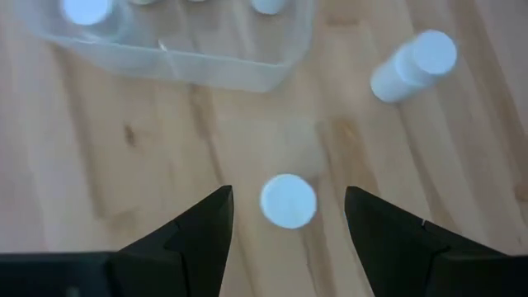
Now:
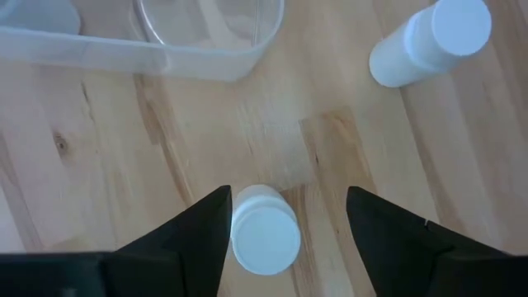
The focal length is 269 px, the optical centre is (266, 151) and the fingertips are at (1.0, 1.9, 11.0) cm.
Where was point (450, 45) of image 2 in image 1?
[429, 67]
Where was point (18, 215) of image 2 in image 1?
[93, 188]
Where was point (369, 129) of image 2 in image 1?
[371, 134]
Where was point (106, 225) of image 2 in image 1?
[158, 200]
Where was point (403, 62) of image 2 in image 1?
[396, 80]
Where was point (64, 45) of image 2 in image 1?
[140, 56]
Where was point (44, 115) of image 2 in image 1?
[119, 113]
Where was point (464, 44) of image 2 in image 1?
[437, 65]
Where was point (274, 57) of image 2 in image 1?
[297, 76]
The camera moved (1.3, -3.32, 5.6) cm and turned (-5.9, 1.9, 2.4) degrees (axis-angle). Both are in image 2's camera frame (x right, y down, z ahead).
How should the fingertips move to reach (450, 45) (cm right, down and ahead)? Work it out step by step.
In image 1: (429, 67)
Lens distortion: small
With the camera's turn undone = (429, 67) rotated by (5.9, -1.9, -2.4) degrees = (419, 31)
Disparity in x = 419 - 450 = -31 px
Pixels from centre = 419 - 266 = 153 px
Depth = (focal length · move right - pixels from centre · move ahead) / disparity = (269 · 1.3 - 153 · 5.6) / (-31) = (349.7 - 856.8) / (-31) = -507.1 / (-31) = 16.4 cm
Right of the camera ≈ 11.5 cm
Down from the camera ≈ -6.6 cm
From the fingertips = (right, down, depth) - fingertips = (11.5, -6.6, 16.4) - (1.0, 1.9, 11.0) = (10.5, -8.5, 5.4) cm
Between the fingers? no
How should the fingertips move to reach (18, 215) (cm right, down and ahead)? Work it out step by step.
In image 1: (93, 188)
Lens distortion: small
With the camera's turn undone = (93, 188) rotated by (5.9, -1.9, -2.4) degrees = (83, 168)
Disparity in x = 83 - 18 = 65 px
Pixels from centre = 83 - 266 = -183 px
Depth = (focal length · move right - pixels from centre · move ahead) / disparity = (269 · 1.3 - (-183) · 5.6) / 65 = (349.7 - (-1024.8)) / 65 = 1374.5 / 65 = 21.1 cm
Right of the camera ≈ -19.7 cm
Down from the camera ≈ 5.1 cm
From the fingertips = (right, down, depth) - fingertips = (-19.7, 5.1, 21.1) - (1.0, 1.9, 11.0) = (-20.7, 3.2, 10.1) cm
Between the fingers? no
